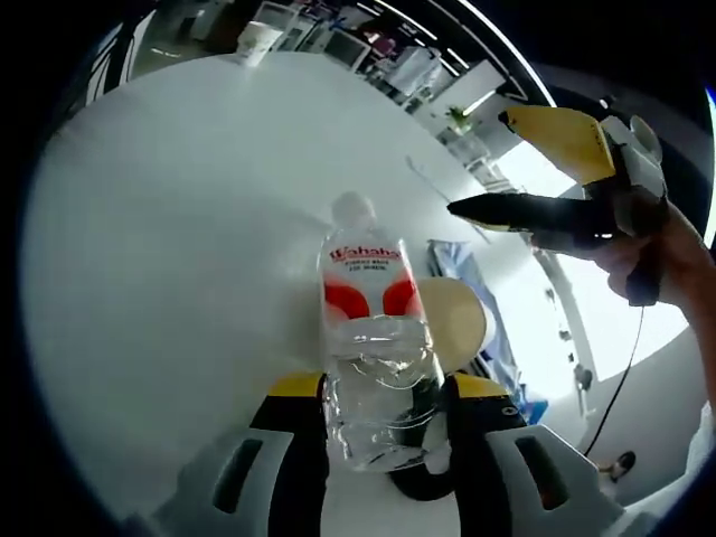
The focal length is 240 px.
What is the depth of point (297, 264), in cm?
15.5
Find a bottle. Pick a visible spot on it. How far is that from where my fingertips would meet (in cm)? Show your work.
Where the fingertips would meet: pixel (376, 367), depth ≈ 12.4 cm
Bottle: pixel (384, 379), depth ≈ 9.5 cm
Ahead = object depth − fingertip depth = 9.5 − 12.4 = -2.9 cm
Right of the fingertips ≈ 0.4 cm
Down from the fingertips ≈ -0.6 cm
Total distance = √(ahead² + right² + down²) = √((-2.9)² + 0.4² + (-0.6)²) = 3.0 cm
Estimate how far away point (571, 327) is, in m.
1.72
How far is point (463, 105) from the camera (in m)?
4.12
